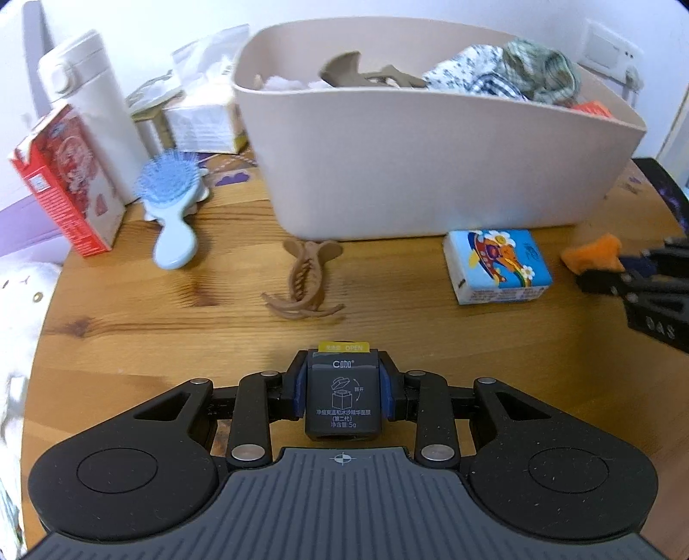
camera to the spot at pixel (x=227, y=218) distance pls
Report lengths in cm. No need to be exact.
about 25 centimeters
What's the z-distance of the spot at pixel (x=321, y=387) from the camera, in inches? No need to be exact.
about 5 inches
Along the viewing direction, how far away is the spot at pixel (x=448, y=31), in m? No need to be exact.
about 0.24 meters
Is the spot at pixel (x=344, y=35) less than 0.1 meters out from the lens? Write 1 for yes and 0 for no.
0
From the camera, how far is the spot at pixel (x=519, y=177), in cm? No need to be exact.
about 16 centimeters
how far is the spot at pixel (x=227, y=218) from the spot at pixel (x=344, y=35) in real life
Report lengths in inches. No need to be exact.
about 8 inches
